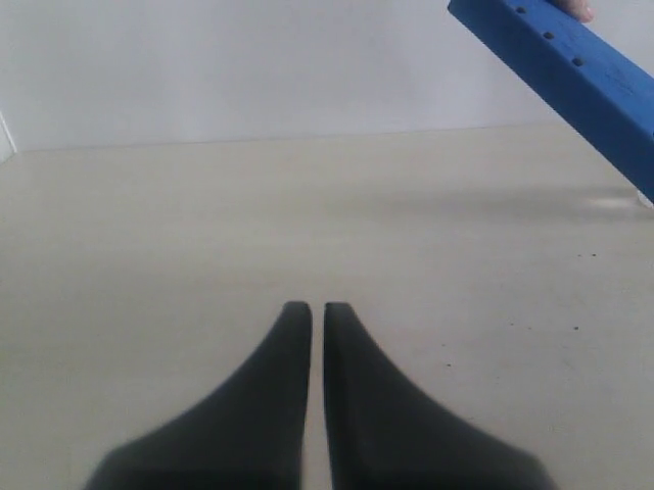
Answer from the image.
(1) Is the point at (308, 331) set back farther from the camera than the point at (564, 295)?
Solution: no
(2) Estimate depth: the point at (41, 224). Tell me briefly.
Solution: The camera is 528 millimetres from the point at (41, 224).
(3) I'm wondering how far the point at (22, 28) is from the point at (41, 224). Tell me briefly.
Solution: Approximately 240 millimetres.
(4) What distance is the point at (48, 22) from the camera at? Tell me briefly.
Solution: About 583 millimetres from the camera.
